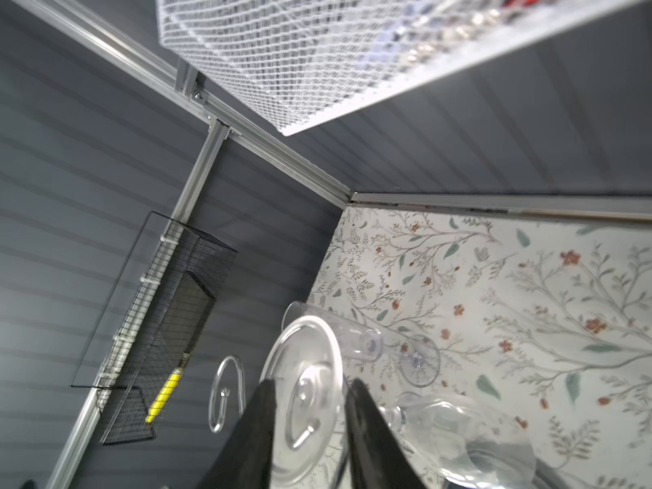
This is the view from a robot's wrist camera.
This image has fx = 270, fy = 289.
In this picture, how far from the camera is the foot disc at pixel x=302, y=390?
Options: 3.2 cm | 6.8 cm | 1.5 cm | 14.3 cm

14.3 cm

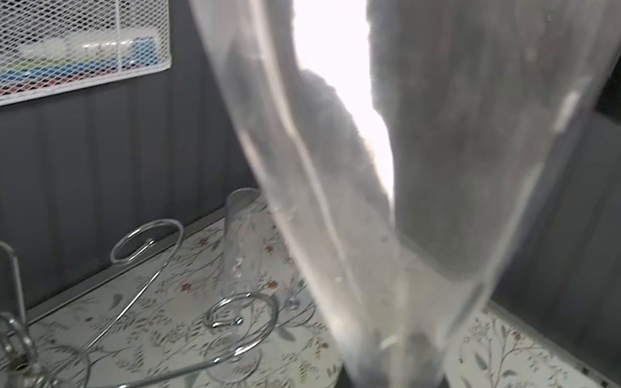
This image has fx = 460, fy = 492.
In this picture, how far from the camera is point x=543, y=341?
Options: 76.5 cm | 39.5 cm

76.5 cm

